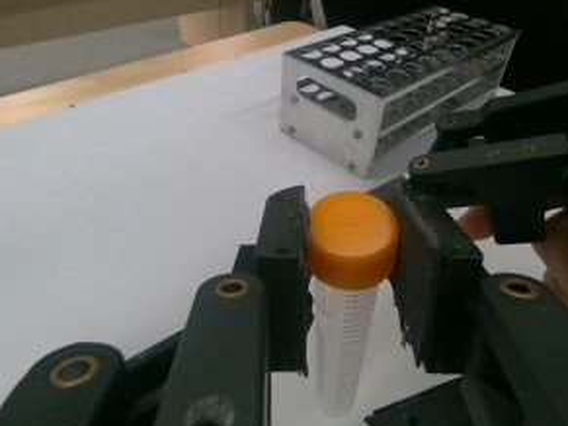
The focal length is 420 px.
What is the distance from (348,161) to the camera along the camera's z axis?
1.133ft

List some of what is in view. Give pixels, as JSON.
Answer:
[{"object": "clear graduated tube", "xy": [344, 325]}]

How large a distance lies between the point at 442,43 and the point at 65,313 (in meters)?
0.364

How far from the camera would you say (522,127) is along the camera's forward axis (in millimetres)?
143

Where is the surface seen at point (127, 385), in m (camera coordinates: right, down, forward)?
(-0.023, 0.026, 0.063)

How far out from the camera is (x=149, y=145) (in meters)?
0.365

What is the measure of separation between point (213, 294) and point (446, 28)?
43.0 centimetres

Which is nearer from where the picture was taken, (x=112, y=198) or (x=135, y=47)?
(x=112, y=198)

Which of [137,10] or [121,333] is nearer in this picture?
[121,333]

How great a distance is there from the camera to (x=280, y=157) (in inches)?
14.19

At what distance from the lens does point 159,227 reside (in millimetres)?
292

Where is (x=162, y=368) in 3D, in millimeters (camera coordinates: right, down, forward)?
(-20, 26, 72)

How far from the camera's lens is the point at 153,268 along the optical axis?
266 mm

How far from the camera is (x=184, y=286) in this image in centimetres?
25.7

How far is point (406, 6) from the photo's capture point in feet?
3.934

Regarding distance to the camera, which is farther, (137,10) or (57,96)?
(137,10)

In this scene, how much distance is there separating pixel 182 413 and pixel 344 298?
57mm

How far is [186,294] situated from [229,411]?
21.1 cm
